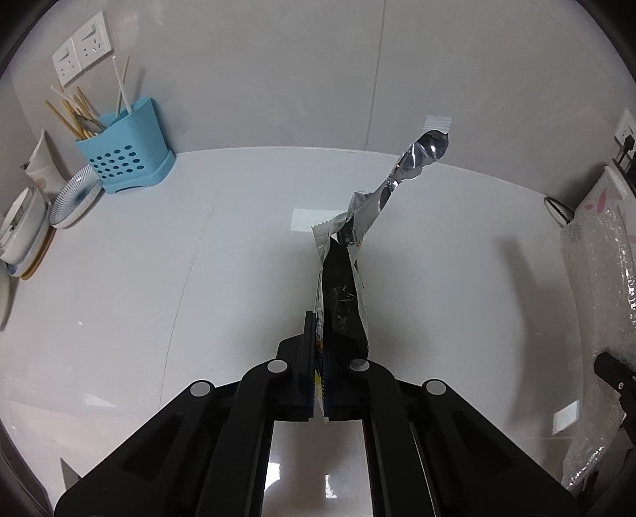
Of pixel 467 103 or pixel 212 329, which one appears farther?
pixel 467 103

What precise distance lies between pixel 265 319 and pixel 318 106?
11.00 inches

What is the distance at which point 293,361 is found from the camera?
8.5cm

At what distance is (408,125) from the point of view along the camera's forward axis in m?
0.296

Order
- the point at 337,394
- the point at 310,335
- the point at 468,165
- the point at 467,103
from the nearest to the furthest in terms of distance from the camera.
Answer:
the point at 337,394 → the point at 310,335 → the point at 467,103 → the point at 468,165

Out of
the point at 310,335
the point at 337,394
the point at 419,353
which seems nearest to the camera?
the point at 337,394

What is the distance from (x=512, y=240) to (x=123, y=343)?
0.524m

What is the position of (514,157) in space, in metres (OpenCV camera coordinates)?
(0.341, -0.181, 0.289)

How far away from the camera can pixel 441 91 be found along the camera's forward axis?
23.5 centimetres

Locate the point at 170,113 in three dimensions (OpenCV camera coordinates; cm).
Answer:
(-23.1, -23.6, 28.5)

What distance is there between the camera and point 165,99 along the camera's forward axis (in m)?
0.260

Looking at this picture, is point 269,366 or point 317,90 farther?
point 317,90

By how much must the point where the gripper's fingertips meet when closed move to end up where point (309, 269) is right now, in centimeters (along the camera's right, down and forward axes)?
(-0.7, -2.7, 11.8)

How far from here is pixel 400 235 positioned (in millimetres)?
271

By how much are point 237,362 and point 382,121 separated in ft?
1.139

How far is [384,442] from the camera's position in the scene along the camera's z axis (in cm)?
4.6

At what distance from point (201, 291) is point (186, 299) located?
20mm

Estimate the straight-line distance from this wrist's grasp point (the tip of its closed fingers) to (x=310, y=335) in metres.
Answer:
0.035

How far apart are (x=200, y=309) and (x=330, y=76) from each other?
0.315 metres

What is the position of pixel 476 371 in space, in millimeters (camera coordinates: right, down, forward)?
(162, 110, 191)

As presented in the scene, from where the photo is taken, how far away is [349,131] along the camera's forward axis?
32.1 cm

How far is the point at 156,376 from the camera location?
188 millimetres

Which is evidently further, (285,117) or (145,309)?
(285,117)

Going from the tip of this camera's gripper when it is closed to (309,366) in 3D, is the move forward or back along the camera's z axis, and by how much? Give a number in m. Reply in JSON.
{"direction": "back", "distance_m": 0.049}

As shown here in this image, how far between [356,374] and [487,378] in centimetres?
21.4

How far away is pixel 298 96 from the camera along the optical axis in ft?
0.904

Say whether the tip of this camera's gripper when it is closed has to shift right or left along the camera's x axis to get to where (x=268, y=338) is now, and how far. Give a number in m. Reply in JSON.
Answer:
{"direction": "left", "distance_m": 0.043}
